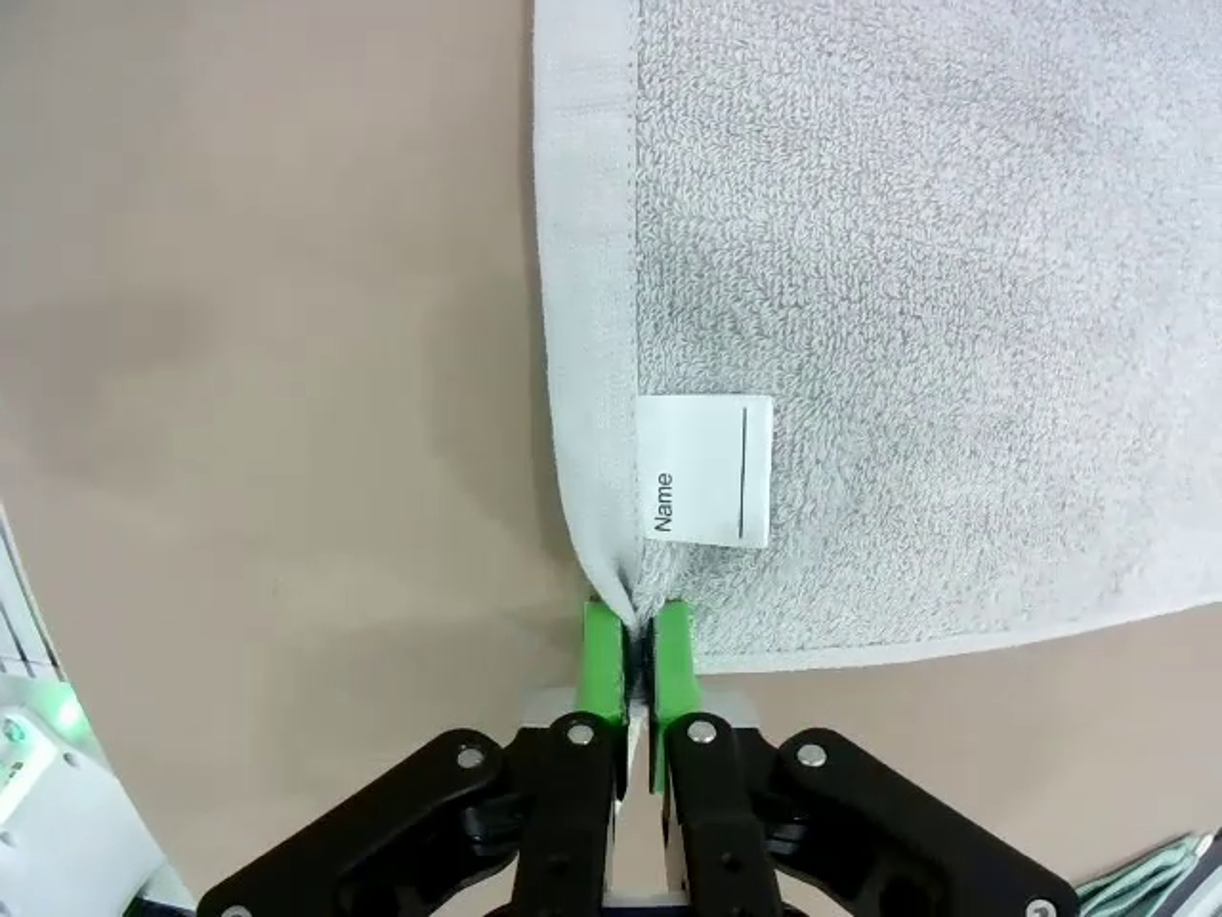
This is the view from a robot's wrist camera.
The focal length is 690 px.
To grasp the name label located at column 705, row 470, the gripper must open about 2.8 centimeters.
